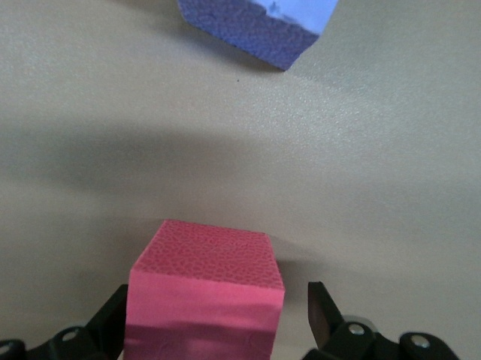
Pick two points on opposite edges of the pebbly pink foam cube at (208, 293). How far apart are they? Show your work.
Physical span ≈ 5.7 cm
Opposite edges: (129, 288), (282, 299)
Span in the image = √((282 − 129)² + (299 − 288)²) = 153 px
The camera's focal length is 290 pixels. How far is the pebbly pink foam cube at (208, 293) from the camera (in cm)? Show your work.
Distance from the camera = focal length × physical span ÷ span in the image = 290 × 5.7 ÷ 153 = 10.8 cm
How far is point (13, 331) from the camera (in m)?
0.171
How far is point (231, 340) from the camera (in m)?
0.111
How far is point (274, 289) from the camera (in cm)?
10.9
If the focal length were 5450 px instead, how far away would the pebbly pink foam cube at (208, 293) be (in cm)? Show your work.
Distance from the camera = focal length × physical span ÷ span in the image = 5450 × 5.7 ÷ 153 = 203.0 cm
